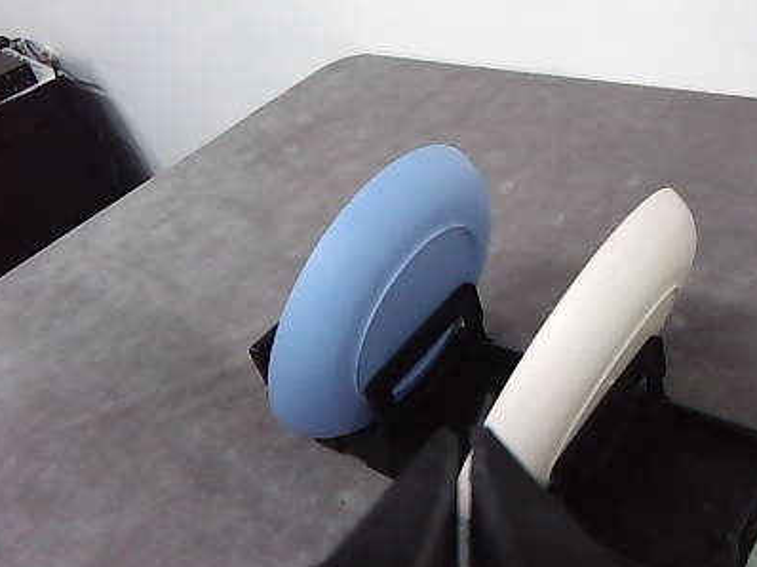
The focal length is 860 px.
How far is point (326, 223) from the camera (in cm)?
82.5
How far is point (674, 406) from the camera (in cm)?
51.3
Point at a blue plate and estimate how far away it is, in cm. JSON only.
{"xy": [404, 244], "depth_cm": 47.1}
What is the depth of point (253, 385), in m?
0.660
